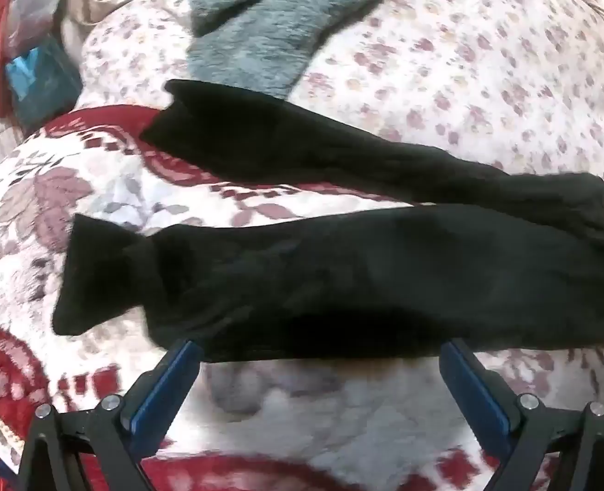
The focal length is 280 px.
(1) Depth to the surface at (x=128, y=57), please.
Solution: Close to 44.1 cm.
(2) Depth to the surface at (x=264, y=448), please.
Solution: Close to 12.9 cm.
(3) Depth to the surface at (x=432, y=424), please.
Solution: Close to 12.3 cm.
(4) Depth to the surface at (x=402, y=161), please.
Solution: Close to 33.4 cm.
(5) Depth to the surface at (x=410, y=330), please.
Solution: Close to 15.6 cm.
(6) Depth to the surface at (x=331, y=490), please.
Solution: Close to 10.6 cm.
